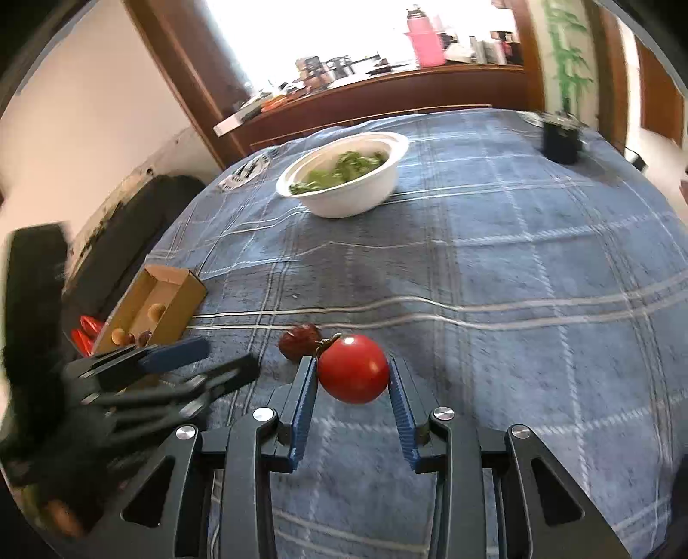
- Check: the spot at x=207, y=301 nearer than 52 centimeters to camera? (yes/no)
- Yes
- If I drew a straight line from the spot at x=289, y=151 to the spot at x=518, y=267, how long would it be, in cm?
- 49.2 centimeters
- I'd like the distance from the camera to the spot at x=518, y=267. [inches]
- 6.6 inches
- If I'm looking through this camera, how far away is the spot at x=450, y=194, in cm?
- 24.7 centimeters
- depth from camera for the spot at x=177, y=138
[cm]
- 112.4 centimeters
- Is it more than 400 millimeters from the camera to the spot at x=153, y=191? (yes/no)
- Yes
